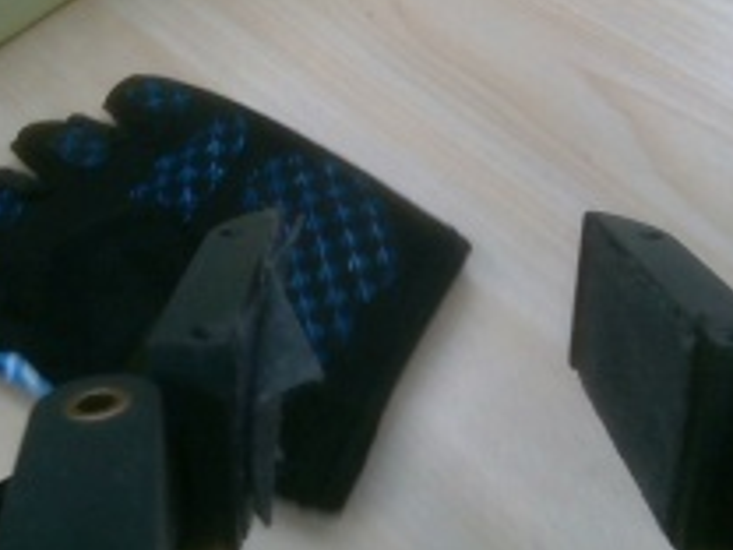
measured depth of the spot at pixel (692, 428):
7.5cm
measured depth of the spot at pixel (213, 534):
7.7cm
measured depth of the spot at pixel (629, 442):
8.8cm
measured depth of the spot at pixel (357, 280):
16.7cm
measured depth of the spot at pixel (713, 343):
7.1cm
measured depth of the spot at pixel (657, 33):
21.1cm
